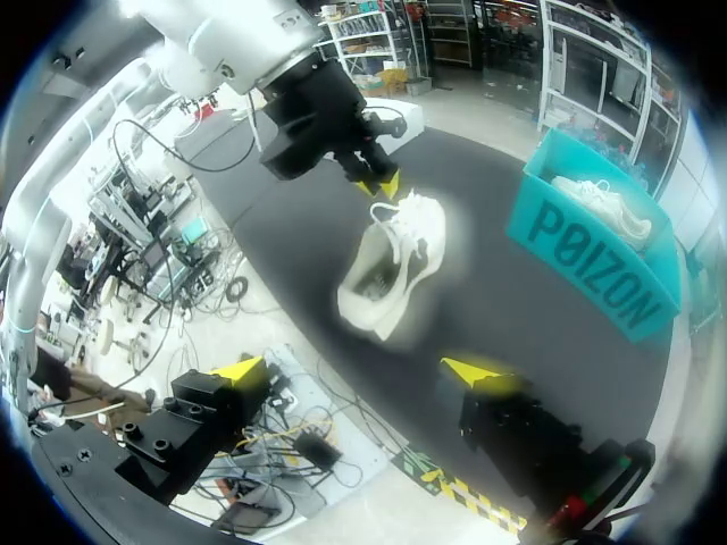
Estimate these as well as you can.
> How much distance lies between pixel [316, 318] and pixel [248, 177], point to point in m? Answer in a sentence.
The Euclidean distance from pixel [316, 318] to pixel [248, 177] measures 0.650 metres.
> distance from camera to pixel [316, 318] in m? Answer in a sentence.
From the lens, pixel [316, 318] is about 0.423 metres away.
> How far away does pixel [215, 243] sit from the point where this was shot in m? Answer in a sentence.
As far as I can tell, pixel [215, 243] is 1.754 metres from the camera.
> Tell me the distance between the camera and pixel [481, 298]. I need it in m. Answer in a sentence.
The estimated depth of pixel [481, 298] from the camera is 0.365 metres.
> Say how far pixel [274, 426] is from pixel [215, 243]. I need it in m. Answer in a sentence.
From pixel [274, 426] to pixel [215, 243] it is 1.518 metres.
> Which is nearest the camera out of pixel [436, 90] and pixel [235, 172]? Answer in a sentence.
Comparing pixel [436, 90] with pixel [235, 172], the nearer to the camera is pixel [235, 172].
